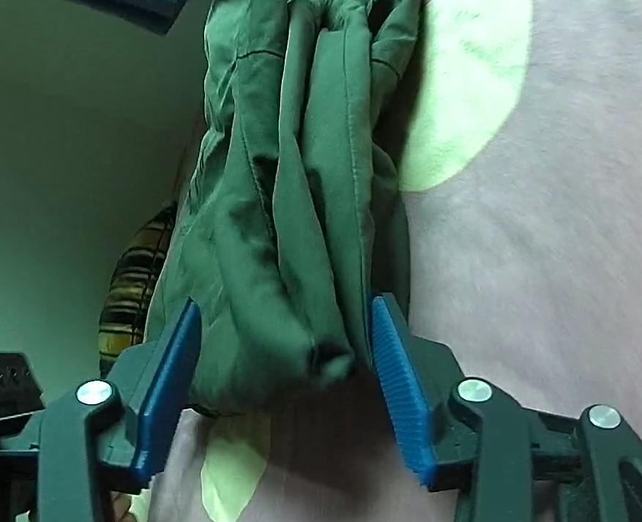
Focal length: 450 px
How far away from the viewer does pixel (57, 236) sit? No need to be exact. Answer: 45 in
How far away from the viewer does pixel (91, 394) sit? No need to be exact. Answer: 3 in
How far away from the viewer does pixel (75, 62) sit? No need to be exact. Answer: 41 in
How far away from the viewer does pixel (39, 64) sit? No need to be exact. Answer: 42 in
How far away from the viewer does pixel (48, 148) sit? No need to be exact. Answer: 46 in
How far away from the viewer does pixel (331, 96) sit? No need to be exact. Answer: 6 in
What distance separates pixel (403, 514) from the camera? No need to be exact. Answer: 5 in
